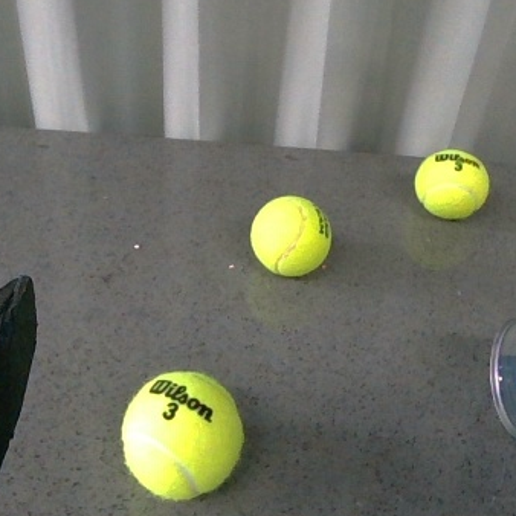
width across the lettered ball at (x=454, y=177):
3 in.
